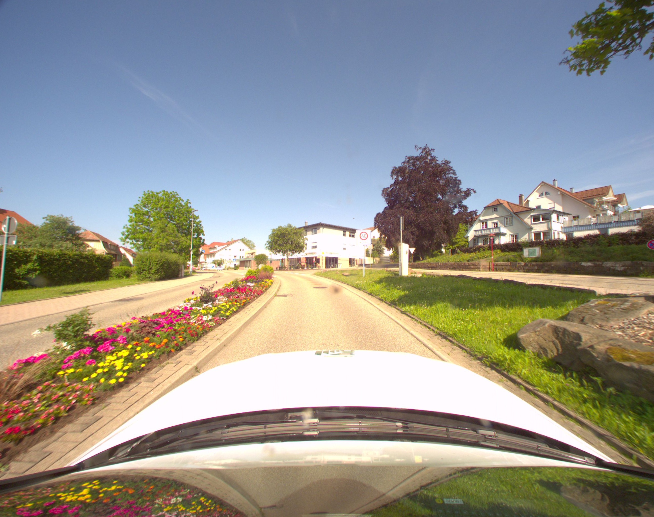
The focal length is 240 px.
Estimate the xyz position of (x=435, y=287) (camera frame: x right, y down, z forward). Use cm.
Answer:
(356, 103, 842)

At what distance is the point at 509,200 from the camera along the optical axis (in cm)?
4183

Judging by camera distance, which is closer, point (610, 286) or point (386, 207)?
point (610, 286)

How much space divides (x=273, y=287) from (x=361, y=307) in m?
6.51

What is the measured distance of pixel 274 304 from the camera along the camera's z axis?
27.9 feet

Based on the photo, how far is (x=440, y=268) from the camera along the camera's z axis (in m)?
28.3

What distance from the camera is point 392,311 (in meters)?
6.82

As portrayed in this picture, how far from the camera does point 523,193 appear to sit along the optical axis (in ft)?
137

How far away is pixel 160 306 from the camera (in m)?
8.61

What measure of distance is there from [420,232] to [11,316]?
37.6m

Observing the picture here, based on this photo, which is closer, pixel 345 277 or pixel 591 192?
pixel 345 277

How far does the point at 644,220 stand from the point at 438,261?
22.1 meters

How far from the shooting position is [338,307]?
768cm

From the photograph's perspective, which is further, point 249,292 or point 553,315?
point 249,292

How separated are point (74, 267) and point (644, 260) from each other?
36071mm

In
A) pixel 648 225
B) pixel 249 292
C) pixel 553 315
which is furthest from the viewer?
pixel 648 225

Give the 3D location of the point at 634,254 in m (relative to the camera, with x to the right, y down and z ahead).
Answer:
(19.35, -0.13, 15.61)

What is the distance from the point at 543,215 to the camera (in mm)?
35053

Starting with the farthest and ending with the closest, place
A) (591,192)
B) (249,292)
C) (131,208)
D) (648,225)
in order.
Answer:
(591,192) → (131,208) → (648,225) → (249,292)

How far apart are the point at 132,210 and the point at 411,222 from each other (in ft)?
120

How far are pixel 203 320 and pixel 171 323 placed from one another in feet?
2.92

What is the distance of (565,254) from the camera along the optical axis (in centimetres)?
1992

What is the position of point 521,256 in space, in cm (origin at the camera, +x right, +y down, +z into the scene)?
(1760, -8, 2264)
